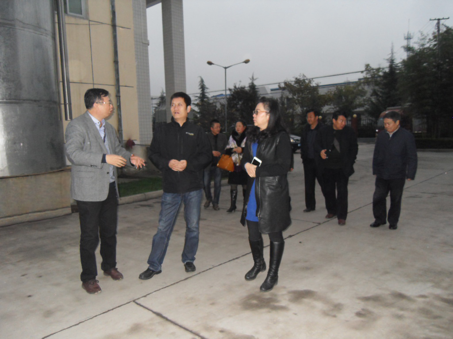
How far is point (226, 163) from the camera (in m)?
6.18
